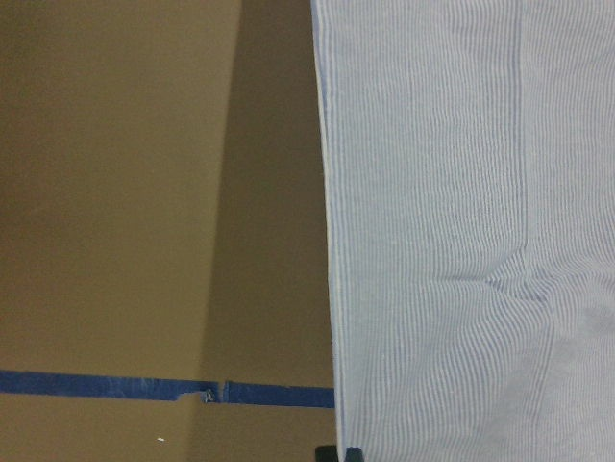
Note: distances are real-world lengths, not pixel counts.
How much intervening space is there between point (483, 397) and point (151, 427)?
0.161m

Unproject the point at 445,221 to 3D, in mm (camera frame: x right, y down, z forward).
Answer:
(72, -6, 233)

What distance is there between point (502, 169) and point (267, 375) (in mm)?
166

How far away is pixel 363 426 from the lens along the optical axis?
197 mm

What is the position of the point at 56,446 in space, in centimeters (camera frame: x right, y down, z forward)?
(-11.4, 9.6, 20.1)

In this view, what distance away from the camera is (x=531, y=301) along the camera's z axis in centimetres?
23.6

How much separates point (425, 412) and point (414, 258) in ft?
0.241

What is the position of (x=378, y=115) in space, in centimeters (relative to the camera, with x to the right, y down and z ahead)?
(3.6, -6.0, 22.8)

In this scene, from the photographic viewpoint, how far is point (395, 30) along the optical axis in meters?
0.230

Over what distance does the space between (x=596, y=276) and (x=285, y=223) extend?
0.582 ft

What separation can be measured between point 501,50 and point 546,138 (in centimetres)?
5.5

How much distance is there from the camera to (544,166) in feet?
0.825

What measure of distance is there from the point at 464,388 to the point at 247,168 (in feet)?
0.494

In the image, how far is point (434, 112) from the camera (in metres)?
0.236

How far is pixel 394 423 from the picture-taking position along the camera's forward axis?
0.204m

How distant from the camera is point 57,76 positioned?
7.98 inches

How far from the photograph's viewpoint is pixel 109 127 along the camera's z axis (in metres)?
0.207

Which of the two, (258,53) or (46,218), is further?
(258,53)

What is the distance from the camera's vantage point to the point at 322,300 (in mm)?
228

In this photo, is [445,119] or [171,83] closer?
[171,83]
